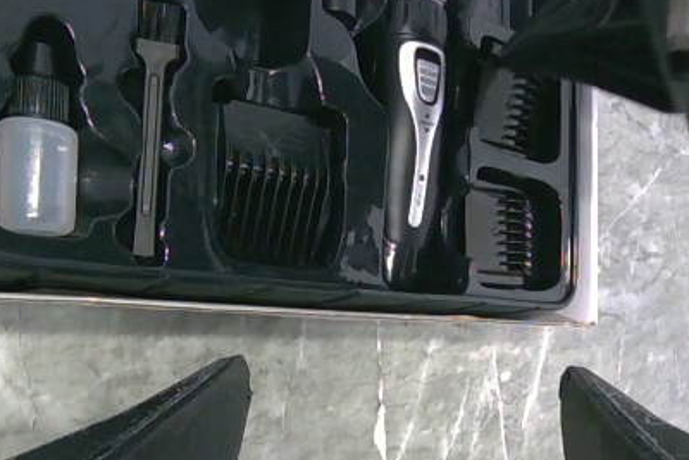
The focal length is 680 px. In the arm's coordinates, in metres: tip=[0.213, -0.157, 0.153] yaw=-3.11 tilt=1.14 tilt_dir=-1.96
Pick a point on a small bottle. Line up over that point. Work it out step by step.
Small bottle: pixel (37, 155)
Where the gripper would land: (167, 369)
Error right in the image: about -0.059 m
Error up in the image: about 0.059 m
Image right, in the arm's axes = (cos(yaw), sin(yaw)) = (cos(-3.11), sin(-3.11)) = (-1.000, -0.032)
Image up, in the arm's axes = (-sin(yaw), cos(yaw)) = (0.032, -1.000)
Move = error right * image right + error up * image up = -0.059 * (-1.000, -0.032) + 0.059 * (0.032, -1.000) = (0.061, -0.057) m
Target = tip + move = (0.213, -0.157) + (0.061, -0.057) = (0.274, -0.214) m
Length of the move = sqrt(0.061^2 + (-0.057)^2) = 0.083 m
Lined up before moving (within 0.02 m)? 0.083 >= 0.02, so no
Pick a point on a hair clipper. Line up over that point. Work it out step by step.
Hair clipper: pixel (410, 76)
Where the gripper would land: (167, 369)
Error right in the image: about 0.073 m
Error up in the image: about 0.120 m
Image right, in the arm's axes = (cos(yaw), sin(yaw)) = (cos(-3.11), sin(-3.11)) = (-1.000, -0.032)
Image up, in the arm's axes = (-sin(yaw), cos(yaw)) = (0.032, -1.000)
Move = error right * image right + error up * image up = 0.073 * (-1.000, -0.032) + 0.120 * (0.032, -1.000) = (-0.069, -0.122) m
Target = tip + move = (0.213, -0.157) + (-0.069, -0.122) = (0.144, -0.279) m
Length of the move = sqrt((-0.069)^2 + (-0.122)^2) = 0.140 m
Lined up before moving (within 0.02 m)? 0.140 >= 0.02, so no
